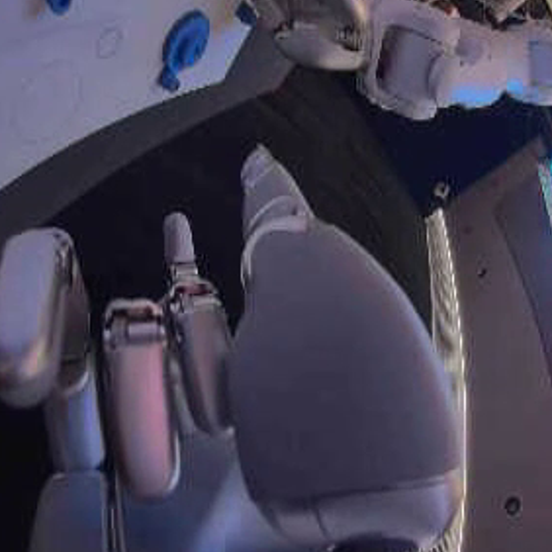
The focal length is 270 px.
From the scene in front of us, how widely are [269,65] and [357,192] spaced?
1.26 meters

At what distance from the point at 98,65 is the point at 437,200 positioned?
304.2 cm

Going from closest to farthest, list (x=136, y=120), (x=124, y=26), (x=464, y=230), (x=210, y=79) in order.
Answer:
(x=124, y=26) < (x=136, y=120) < (x=210, y=79) < (x=464, y=230)

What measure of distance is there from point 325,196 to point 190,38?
1.22 m

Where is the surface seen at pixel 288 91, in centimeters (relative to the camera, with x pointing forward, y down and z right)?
(149.1, -92.1, 9.5)

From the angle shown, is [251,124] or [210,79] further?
[251,124]

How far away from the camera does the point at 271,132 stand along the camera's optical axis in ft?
4.01

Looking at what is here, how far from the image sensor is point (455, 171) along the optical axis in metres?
2.31

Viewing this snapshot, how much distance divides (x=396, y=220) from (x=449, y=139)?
1.05m

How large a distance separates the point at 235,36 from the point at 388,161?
246.1 centimetres

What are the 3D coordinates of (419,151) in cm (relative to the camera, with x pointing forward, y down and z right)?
(234.4, -98.7, 146.5)

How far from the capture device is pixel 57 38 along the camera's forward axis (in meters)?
0.10

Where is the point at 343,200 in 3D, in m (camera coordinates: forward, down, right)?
(1.499, -0.351, 0.399)

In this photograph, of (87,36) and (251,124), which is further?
(251,124)

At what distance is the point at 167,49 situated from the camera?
210 mm

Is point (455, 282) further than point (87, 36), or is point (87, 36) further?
point (455, 282)

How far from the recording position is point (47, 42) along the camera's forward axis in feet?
0.33

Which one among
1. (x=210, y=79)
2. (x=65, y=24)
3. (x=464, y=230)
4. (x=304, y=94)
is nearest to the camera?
(x=65, y=24)

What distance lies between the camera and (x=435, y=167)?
2.36m

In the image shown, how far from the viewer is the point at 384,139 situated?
2.40 m

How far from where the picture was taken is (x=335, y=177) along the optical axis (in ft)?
5.00

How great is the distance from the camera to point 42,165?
0.18 meters

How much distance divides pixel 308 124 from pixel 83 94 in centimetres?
152.7
